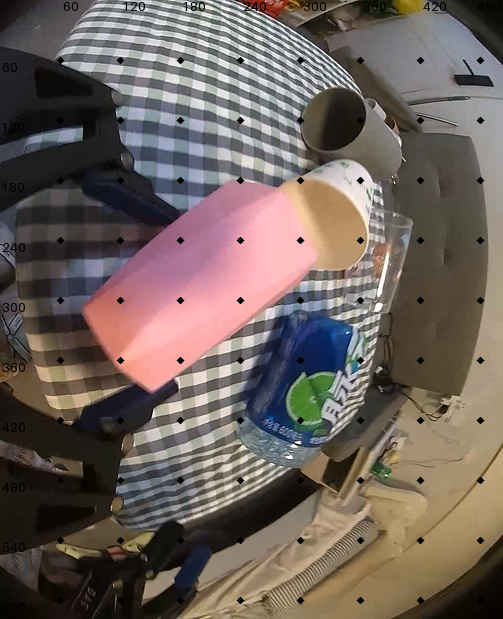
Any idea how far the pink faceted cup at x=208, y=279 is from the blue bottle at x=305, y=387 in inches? 4.1
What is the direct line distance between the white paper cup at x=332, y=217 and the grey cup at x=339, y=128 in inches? 5.8
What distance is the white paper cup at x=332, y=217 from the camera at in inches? 5.4
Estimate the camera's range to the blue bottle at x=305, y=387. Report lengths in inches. 5.7
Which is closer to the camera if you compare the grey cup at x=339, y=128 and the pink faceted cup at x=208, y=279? pink faceted cup
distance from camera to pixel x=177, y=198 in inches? 5.1
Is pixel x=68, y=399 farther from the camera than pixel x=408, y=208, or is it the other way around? pixel x=408, y=208
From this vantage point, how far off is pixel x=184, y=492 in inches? 6.5
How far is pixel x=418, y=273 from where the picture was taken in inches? 30.6
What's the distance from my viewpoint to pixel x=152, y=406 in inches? 3.5
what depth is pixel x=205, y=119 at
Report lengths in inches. 4.9
